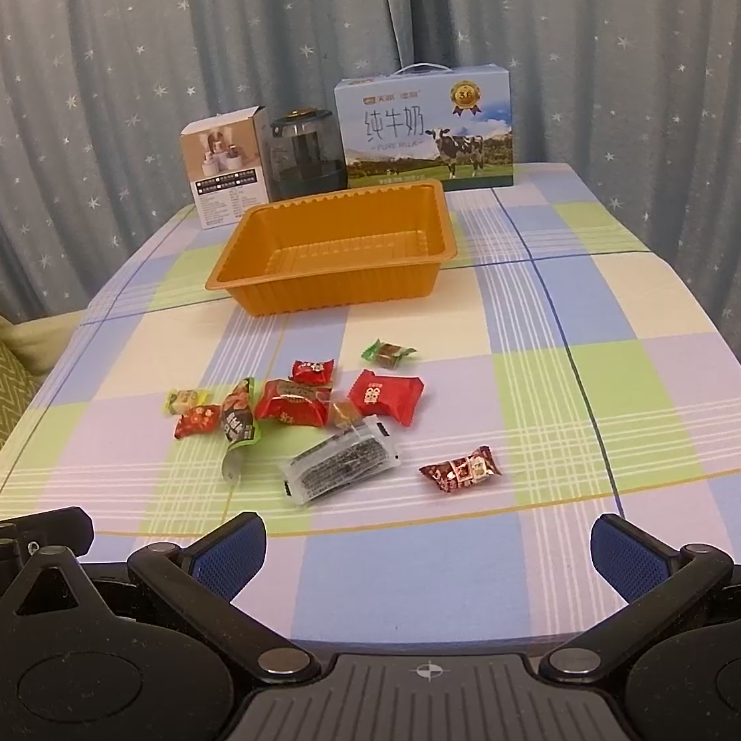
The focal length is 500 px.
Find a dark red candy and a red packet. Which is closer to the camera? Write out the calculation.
Dark red candy: at (462, 468), depth: about 34.5 cm
Red packet: at (385, 397), depth: about 39.5 cm
Compare the depths: 34.5 < 39.5
Closer to the camera: dark red candy
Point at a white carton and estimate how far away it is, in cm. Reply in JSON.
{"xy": [224, 168], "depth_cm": 71.3}
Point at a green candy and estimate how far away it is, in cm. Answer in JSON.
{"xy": [388, 351], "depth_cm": 45.3}
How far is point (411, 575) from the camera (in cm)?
30.5
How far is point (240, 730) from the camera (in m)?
0.04
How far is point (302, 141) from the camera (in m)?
0.70
